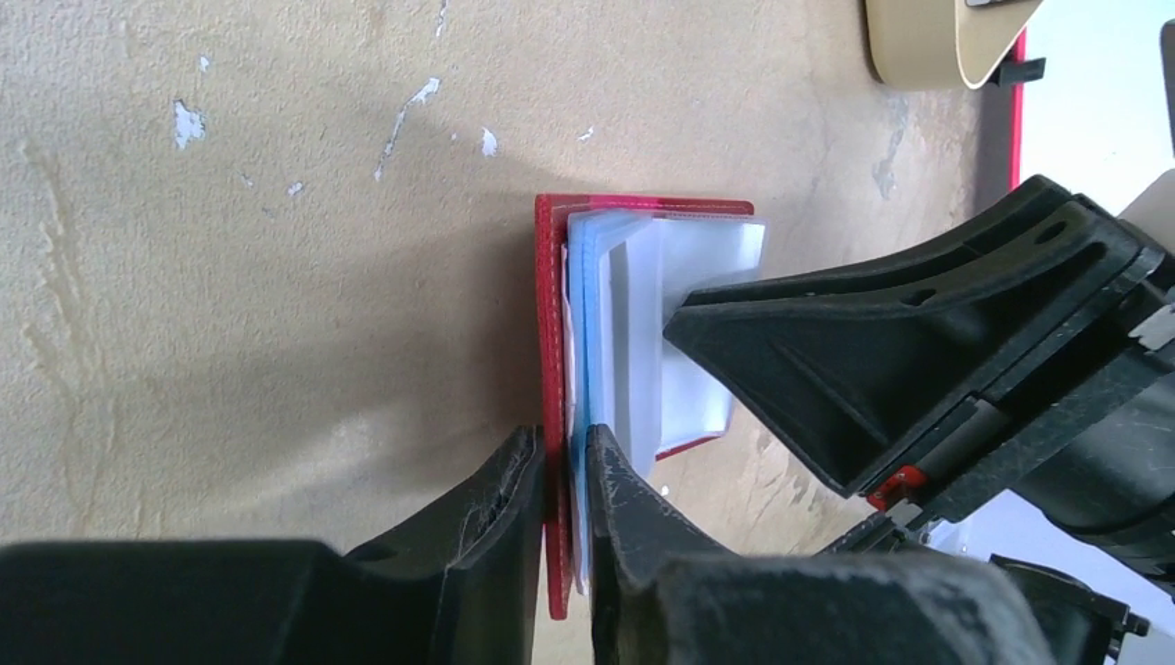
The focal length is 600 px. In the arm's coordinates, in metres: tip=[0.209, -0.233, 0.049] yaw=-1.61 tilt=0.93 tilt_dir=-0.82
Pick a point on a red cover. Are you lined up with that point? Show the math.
Red cover: at (556, 520)
Where the gripper would land if lowered straight down: (472, 397)
Offset right in the image: about -0.010 m (measured parallel to the ground, though from here the point appears right of the landing spot)
Offset up in the image: about -0.014 m
Image right, in the arm's axes = (cos(yaw), sin(yaw)) = (cos(-1.61), sin(-1.61)) = (-0.039, -0.999)
Image up, in the arm's axes = (-sin(yaw), cos(yaw)) = (0.999, -0.039)
Move = offset right * image right + offset up * image up = -0.010 * (-0.039, -0.999) + (-0.014) * (0.999, -0.039) = (-0.014, 0.011) m
Target = tip + move = (0.209, -0.233) + (-0.014, 0.011) = (0.195, -0.222) m
Distance to move = sqrt((-0.014)^2 + 0.011^2) = 0.018 m
Lined up (within 0.02 m)? 0.018 < 0.02, so yes
